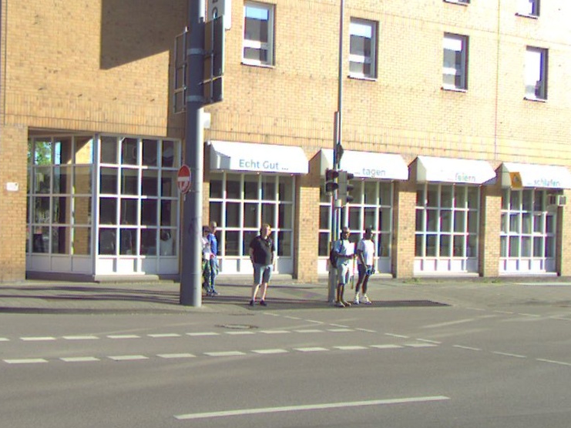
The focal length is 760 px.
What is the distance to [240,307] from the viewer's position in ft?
54.6

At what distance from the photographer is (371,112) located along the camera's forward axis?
980 inches

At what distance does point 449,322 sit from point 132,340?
7009mm

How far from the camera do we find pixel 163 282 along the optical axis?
20066 millimetres

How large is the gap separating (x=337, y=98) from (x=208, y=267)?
7.94 m

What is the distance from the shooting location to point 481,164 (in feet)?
89.7

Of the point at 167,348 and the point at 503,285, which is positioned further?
the point at 503,285

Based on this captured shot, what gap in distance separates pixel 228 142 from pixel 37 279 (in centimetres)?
652

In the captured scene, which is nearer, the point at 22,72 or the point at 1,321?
the point at 1,321

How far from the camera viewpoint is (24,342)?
9.86 metres

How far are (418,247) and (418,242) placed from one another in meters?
2.21

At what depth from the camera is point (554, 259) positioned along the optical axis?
1193 inches

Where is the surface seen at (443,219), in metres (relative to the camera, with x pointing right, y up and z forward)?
(4.91, -0.18, 26.84)

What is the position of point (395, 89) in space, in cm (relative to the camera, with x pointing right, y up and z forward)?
(327, 374, 2553)

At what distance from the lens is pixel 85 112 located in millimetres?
19283

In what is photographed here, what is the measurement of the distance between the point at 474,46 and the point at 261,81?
850 cm

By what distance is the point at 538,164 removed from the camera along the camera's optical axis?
1145 inches

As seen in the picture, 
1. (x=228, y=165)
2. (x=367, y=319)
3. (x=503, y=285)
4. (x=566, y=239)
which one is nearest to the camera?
(x=367, y=319)

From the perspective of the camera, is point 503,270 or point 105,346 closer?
point 105,346

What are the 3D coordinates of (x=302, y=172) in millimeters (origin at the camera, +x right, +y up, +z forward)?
(405, 1177, 23413)

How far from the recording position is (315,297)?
19.2 meters

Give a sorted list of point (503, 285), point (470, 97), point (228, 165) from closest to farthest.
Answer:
point (228, 165) < point (503, 285) < point (470, 97)

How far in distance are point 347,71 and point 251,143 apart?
4.12 m
